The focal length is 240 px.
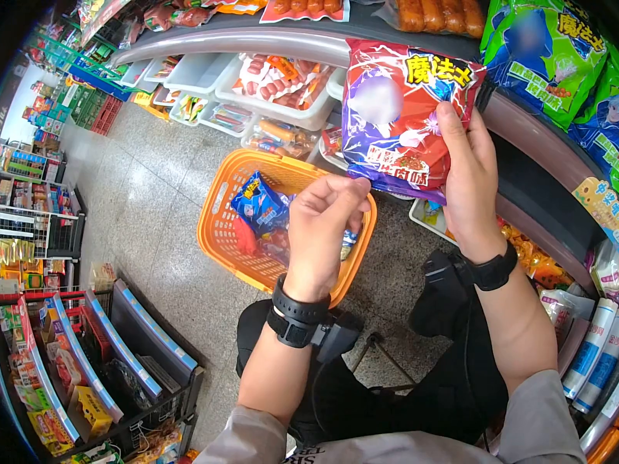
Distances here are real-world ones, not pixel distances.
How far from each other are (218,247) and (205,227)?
67 mm

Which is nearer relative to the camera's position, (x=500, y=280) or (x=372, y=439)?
(x=500, y=280)

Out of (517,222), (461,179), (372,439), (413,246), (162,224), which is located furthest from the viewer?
(162,224)

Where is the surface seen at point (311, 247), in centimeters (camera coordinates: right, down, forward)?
(0.1, 1.4, 21.8)

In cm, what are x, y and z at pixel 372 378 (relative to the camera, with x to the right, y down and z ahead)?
(21.8, 53.5, 72.4)

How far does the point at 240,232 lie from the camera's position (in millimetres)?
718

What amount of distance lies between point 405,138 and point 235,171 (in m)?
0.557

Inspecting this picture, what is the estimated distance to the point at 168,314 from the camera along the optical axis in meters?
0.977

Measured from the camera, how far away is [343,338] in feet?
0.814

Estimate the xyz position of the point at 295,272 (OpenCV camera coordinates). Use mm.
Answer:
(-13, 39, 231)

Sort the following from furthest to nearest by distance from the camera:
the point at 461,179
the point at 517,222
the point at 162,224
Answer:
the point at 162,224 → the point at 517,222 → the point at 461,179

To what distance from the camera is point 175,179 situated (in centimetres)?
100.8

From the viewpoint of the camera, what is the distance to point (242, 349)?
352 millimetres

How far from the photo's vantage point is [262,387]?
0.250 meters

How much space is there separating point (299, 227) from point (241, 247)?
50.1 centimetres

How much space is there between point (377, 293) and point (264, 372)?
22.15 inches

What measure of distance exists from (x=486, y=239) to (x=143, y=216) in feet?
4.545

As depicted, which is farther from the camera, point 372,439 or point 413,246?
point 413,246

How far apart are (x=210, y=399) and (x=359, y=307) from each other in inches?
35.43

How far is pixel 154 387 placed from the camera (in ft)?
2.052

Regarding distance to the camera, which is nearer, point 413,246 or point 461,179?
point 461,179

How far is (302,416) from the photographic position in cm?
31.0

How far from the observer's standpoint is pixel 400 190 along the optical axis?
0.217 meters
